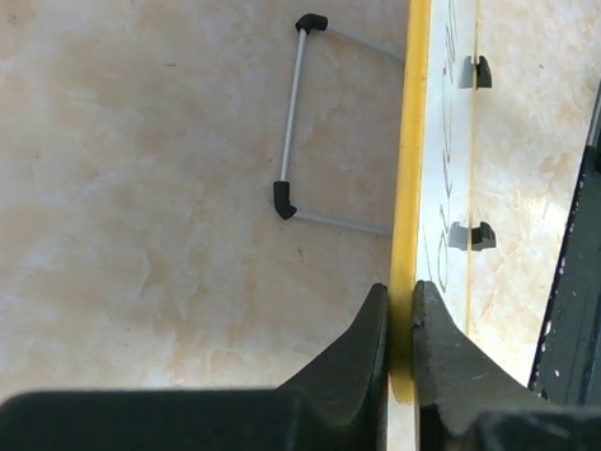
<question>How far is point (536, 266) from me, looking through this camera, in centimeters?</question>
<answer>46.9 cm.</answer>
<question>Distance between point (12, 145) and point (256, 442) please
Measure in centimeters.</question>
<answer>33.1 cm.</answer>
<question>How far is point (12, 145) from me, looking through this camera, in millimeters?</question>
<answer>324 mm.</answer>
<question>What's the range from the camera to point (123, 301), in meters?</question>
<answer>0.329 m.</answer>
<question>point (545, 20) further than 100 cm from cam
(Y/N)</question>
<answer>N.</answer>
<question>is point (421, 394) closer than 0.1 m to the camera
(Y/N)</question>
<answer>Y.</answer>
